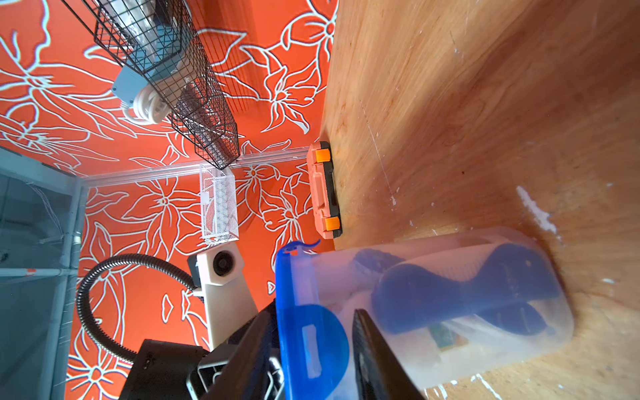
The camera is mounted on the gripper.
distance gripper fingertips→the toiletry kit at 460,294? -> I'd put it at 73 mm.
